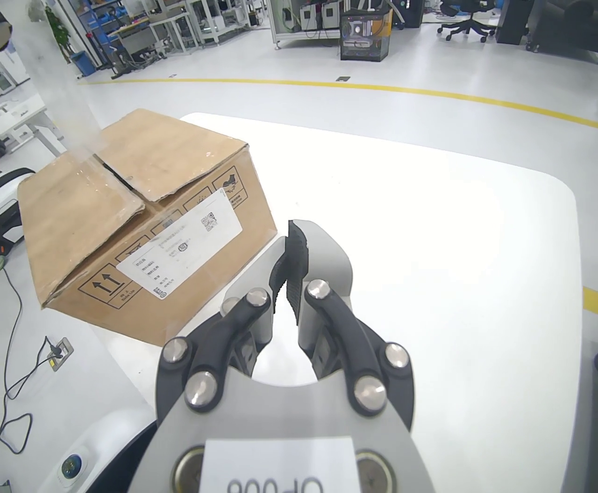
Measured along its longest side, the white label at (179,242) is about 12.7 centimeters.
